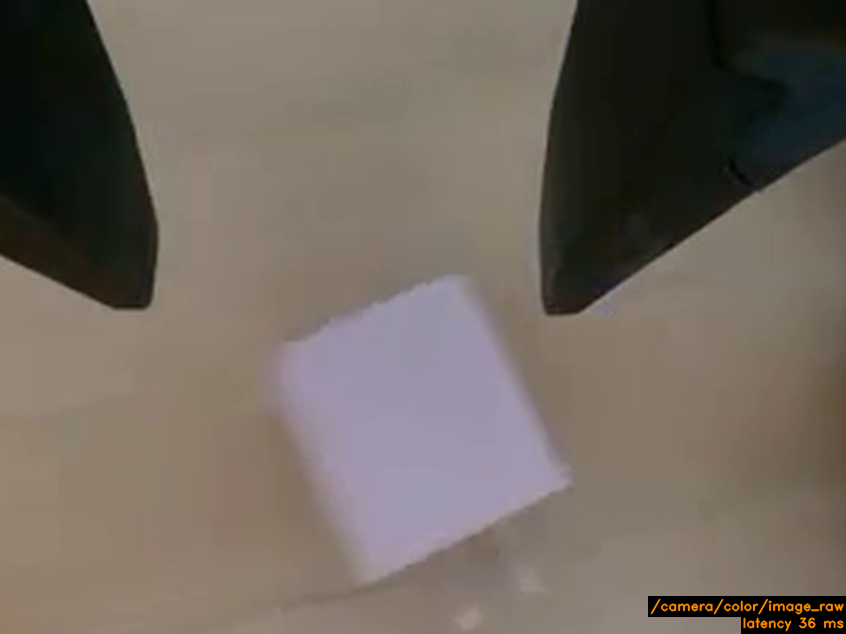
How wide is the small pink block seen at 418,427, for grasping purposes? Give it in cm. Side to side, the width of the small pink block seen at 418,427 is about 4.1 centimeters.
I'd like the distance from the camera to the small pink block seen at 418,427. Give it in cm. The distance from the camera to the small pink block seen at 418,427 is 17.2 centimeters.
